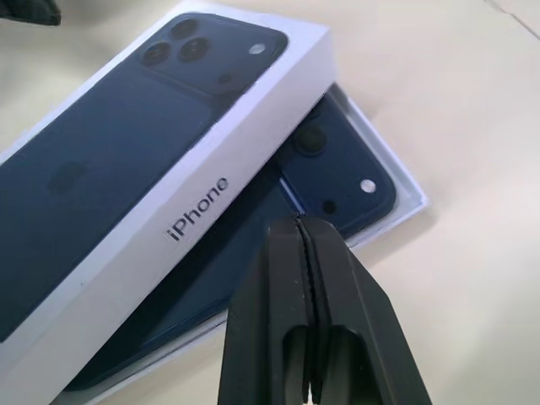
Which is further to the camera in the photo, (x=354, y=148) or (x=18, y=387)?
(x=354, y=148)

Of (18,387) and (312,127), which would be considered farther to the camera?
(312,127)

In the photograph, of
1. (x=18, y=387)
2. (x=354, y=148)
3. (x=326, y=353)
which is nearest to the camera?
(x=326, y=353)

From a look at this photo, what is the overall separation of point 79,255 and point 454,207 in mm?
134

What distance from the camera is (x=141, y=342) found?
121 mm

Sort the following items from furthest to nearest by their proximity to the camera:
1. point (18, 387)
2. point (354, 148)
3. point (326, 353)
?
point (354, 148) > point (18, 387) > point (326, 353)

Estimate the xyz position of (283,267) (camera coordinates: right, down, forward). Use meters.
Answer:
(0.004, 0.013, 0.067)

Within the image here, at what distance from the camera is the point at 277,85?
11.3 cm

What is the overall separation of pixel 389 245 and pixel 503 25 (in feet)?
0.448

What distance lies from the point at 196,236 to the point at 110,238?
0.028 m

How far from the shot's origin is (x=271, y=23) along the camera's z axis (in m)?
0.128

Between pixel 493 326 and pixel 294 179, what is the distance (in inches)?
3.46

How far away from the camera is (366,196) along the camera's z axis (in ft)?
0.414

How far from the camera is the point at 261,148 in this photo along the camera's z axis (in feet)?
0.398

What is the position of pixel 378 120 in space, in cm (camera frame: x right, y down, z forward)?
(4.9, -3.6, 14.4)

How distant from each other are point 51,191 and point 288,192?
0.290 feet

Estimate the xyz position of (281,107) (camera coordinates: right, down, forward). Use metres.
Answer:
(0.006, -0.034, 0.119)

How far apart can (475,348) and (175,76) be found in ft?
0.493

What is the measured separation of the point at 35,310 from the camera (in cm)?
9.8

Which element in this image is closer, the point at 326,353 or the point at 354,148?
the point at 326,353

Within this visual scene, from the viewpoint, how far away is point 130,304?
0.112 meters

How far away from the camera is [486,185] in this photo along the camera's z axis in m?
0.130

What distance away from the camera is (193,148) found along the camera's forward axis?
110 millimetres
